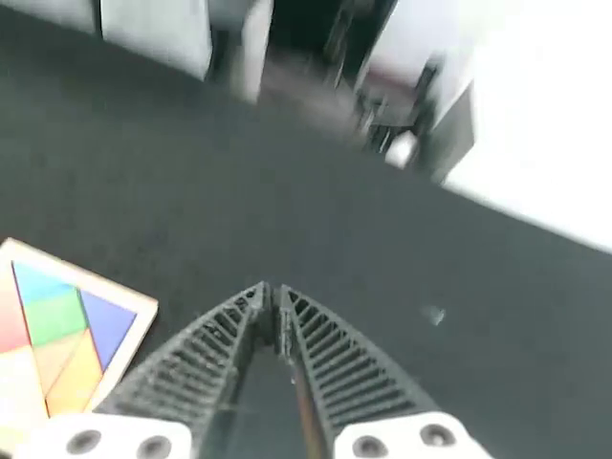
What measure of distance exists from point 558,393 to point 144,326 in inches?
13.80

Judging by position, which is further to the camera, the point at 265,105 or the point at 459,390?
the point at 265,105

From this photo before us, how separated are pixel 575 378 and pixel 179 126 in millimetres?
430

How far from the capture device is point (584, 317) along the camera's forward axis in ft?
1.388

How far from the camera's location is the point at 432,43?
1403 millimetres

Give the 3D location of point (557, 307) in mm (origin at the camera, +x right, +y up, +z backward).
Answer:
(248, -82, -421)

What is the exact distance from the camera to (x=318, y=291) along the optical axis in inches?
14.43

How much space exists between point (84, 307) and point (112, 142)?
154mm

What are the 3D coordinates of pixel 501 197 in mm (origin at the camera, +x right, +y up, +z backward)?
(474, 60, -1029)

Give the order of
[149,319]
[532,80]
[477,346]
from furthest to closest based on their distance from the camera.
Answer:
1. [532,80]
2. [477,346]
3. [149,319]

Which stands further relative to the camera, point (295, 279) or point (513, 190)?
point (513, 190)

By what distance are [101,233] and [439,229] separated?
0.309m

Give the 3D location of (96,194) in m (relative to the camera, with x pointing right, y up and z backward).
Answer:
(-0.169, 0.023, -0.361)

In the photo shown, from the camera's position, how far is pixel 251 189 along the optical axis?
0.402m

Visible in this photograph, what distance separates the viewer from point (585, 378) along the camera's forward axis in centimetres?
39.1

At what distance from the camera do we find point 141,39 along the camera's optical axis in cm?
53.0

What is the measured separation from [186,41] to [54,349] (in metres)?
0.401

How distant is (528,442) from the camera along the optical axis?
1.140 ft

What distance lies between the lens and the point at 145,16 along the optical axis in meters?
0.507

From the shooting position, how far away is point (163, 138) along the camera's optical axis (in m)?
0.407

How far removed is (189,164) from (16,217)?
14.2 cm

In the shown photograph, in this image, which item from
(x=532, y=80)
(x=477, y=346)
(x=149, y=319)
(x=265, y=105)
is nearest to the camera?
(x=149, y=319)

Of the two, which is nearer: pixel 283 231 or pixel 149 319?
pixel 149 319
